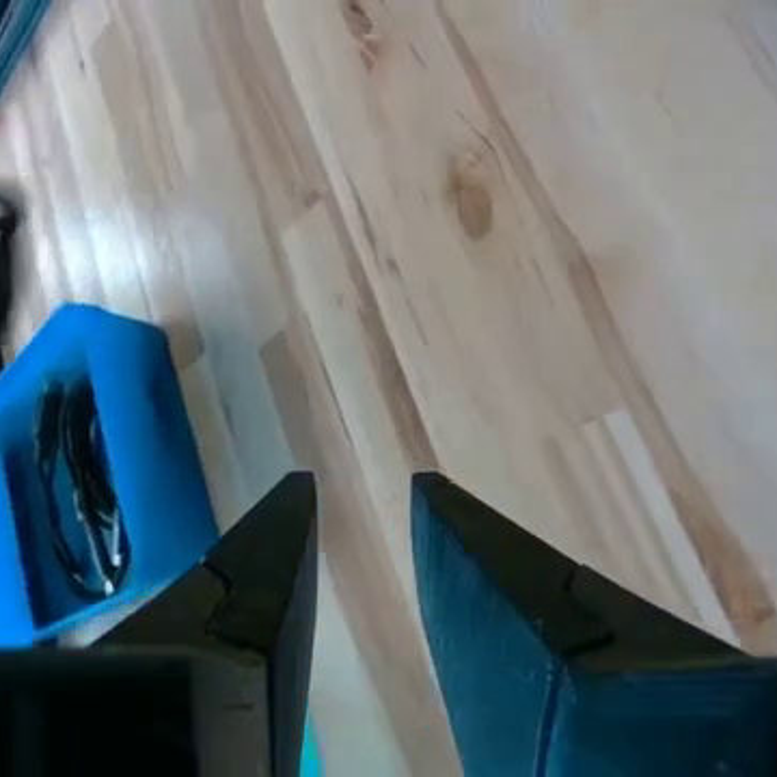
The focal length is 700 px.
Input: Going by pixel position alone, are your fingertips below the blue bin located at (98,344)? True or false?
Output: True
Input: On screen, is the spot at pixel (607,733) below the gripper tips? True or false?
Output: True
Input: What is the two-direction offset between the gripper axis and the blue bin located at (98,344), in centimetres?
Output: Left 13.3 cm, down 6.2 cm
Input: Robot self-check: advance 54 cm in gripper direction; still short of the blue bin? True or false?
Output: False
